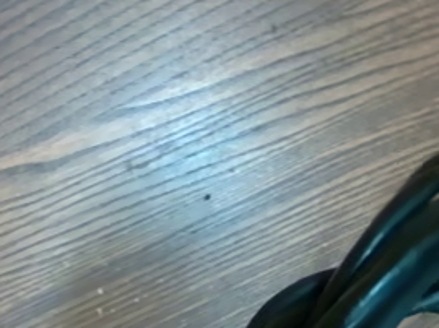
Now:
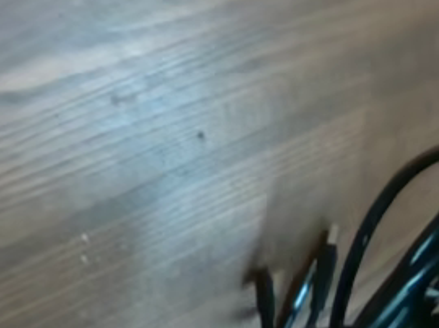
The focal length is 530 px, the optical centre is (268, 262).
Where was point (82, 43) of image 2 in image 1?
[101, 118]
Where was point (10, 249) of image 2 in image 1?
[34, 302]
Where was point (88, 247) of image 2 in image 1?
[104, 300]
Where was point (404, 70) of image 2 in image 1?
[405, 130]
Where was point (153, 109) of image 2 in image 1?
[164, 174]
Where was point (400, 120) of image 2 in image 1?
[403, 178]
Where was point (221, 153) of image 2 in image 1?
[228, 212]
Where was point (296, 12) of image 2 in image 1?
[298, 81]
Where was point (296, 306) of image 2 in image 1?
out of view
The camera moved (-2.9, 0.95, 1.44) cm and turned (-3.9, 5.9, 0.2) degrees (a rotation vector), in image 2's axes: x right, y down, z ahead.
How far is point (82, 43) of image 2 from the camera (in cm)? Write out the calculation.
Match in image 1: (101, 118)
Lens distortion: small
Corrected for the turn = (101, 118) rotated by (3.9, -5.9, -0.2) degrees = (34, 73)
Disparity in x = 34 - 82 = -48 px
Pixels from centre = 34 - 268 = -234 px
Depth = (focal length × move right - pixels from centre × move ahead) / disparity = (530 × (-2.9) - (-234) × 1.44) / (-48) = (-1537 - (-336.96)) / (-48) = -1200.04 / (-48) = 25.0 cm
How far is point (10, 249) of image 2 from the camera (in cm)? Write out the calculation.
Match in image 1: (34, 302)
Lens distortion: small
Corrected for the turn = (34, 302) rotated by (3.9, -5.9, -0.2) degrees = (-34, 268)
Disparity in x = -34 - 10 = -44 px
Pixels from centre = -34 - 268 = -302 px
Depth = (focal length × move right - pixels from centre × move ahead) / disparity = (530 × (-2.9) - (-302) × 1.44) / (-44) = (-1537 - (-434.88)) / (-44) = -1102.12 / (-44) = 25.0 cm
